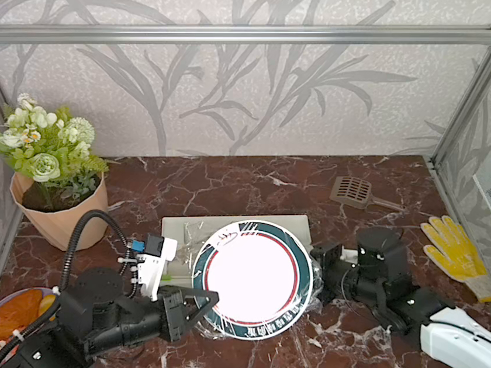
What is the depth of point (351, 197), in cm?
111.4
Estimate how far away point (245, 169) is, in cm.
121.2
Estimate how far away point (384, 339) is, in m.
0.900
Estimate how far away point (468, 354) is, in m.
0.523
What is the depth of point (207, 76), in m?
1.074
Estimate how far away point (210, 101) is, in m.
1.134
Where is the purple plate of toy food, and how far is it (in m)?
(0, 326), 0.870 m
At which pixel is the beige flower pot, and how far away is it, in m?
(49, 207), 0.970 m
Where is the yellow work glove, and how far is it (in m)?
(455, 255), 1.019 m
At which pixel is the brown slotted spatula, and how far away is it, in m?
(352, 191), 1.132 m
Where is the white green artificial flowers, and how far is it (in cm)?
(42, 145), 85.4 cm
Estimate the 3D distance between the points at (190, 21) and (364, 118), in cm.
54.1
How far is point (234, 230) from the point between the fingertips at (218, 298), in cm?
10.6
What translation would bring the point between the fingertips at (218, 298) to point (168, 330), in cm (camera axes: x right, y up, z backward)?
-6.6, -2.2, 8.5
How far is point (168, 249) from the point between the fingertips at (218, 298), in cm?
11.2
